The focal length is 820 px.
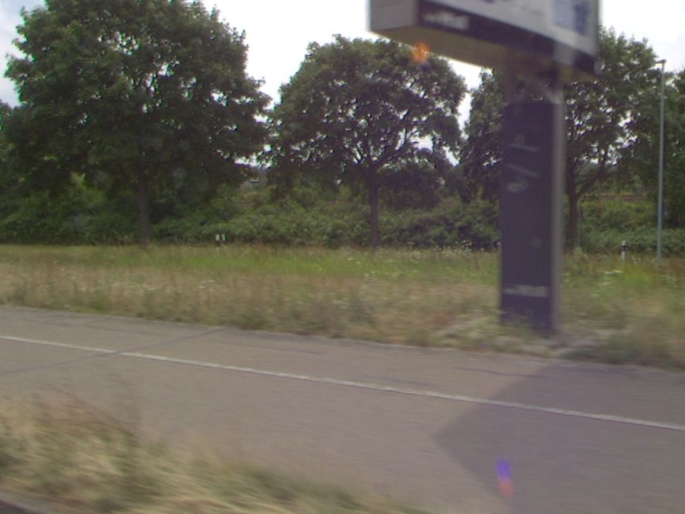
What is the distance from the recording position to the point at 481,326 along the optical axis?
802 centimetres

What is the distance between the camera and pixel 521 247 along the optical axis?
8.15 metres

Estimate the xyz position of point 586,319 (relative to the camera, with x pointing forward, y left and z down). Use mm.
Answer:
(8711, -2675, 662)

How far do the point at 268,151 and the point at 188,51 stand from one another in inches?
233

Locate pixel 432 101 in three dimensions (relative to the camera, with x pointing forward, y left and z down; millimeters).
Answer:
(43295, -4845, -8019)

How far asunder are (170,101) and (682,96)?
32.7m

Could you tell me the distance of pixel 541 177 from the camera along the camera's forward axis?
7953 mm

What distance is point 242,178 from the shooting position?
1492 inches

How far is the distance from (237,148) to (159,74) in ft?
14.5

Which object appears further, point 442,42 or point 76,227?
point 76,227

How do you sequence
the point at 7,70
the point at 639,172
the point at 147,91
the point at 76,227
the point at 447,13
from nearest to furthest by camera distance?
1. the point at 447,13
2. the point at 7,70
3. the point at 147,91
4. the point at 639,172
5. the point at 76,227

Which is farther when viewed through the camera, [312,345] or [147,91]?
[147,91]

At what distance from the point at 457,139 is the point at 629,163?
11.8 meters

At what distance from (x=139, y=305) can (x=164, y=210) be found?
66.2 m

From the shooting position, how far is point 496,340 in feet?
24.3

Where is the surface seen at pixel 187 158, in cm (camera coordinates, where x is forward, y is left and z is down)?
(3705, 671, -423)

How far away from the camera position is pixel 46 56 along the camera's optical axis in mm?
35856

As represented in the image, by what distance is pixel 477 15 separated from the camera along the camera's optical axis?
646 cm

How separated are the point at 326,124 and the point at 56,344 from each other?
3206 cm

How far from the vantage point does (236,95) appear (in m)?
38.8

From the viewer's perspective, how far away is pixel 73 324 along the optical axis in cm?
1002

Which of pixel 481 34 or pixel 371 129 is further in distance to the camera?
pixel 371 129

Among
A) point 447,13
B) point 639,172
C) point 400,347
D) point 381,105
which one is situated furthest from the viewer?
point 639,172
